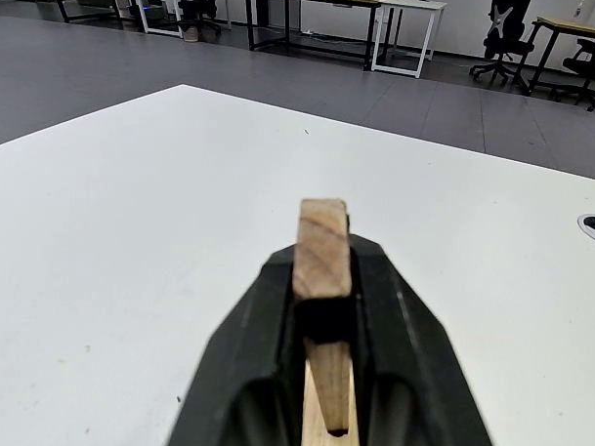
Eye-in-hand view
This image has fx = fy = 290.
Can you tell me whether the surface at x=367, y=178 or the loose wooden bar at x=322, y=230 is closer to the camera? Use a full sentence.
Between the surface at x=367, y=178 and the loose wooden bar at x=322, y=230, the one that comes first in depth is the loose wooden bar at x=322, y=230.

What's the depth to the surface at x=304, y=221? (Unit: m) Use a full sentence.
In this image, the depth of the surface at x=304, y=221 is roughly 0.079 m.

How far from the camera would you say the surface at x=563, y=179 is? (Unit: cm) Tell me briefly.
The surface at x=563, y=179 sits 35.5 cm from the camera.

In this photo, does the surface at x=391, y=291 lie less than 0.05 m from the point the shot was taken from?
no

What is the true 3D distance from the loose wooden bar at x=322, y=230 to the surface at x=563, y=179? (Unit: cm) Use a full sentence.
The Euclidean distance from the loose wooden bar at x=322, y=230 to the surface at x=563, y=179 measures 43.2 cm.

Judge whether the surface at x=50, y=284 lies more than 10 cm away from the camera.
yes

